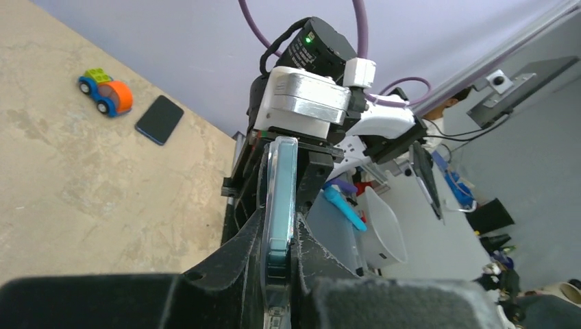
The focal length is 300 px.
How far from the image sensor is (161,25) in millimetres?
661

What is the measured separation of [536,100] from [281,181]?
131.00 inches

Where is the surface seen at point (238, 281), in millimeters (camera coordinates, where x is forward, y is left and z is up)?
(65, 12, -25)

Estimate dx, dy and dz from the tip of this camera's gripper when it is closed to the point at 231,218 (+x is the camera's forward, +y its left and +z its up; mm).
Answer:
(528, 137, -95)

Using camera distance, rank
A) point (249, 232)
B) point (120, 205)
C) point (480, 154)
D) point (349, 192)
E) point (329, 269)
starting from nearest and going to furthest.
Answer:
1. point (329, 269)
2. point (249, 232)
3. point (120, 205)
4. point (349, 192)
5. point (480, 154)

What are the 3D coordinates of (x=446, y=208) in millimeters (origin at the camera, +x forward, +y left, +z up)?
(2282, -1179, -319)

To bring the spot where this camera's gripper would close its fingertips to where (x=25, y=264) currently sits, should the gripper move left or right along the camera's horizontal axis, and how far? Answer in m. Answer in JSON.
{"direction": "left", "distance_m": 0.339}

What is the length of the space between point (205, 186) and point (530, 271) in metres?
2.597

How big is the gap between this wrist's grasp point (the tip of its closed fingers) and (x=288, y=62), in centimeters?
16.5

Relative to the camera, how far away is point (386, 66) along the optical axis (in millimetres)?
751

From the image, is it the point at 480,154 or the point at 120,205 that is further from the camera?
the point at 480,154

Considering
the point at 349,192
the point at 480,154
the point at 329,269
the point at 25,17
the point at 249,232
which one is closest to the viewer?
the point at 329,269

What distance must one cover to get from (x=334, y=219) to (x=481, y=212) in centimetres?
199.0

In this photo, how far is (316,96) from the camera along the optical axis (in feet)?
0.586

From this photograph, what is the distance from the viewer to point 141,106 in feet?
2.186

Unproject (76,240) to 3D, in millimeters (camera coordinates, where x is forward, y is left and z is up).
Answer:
(430, 324, -108)

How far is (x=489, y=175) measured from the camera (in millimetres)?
2652

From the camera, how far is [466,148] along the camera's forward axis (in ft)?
9.532

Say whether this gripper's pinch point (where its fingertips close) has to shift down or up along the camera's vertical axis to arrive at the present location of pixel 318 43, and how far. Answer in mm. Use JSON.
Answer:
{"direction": "up", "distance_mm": 127}

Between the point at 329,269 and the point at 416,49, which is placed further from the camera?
the point at 416,49

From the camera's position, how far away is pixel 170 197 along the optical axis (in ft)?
1.948

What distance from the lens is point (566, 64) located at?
0.581 meters

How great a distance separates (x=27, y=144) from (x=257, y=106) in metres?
0.412

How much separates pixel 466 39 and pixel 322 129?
687 mm

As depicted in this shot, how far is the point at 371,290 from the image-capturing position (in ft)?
0.109

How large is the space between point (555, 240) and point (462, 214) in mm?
721

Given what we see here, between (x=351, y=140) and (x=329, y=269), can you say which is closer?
(x=329, y=269)
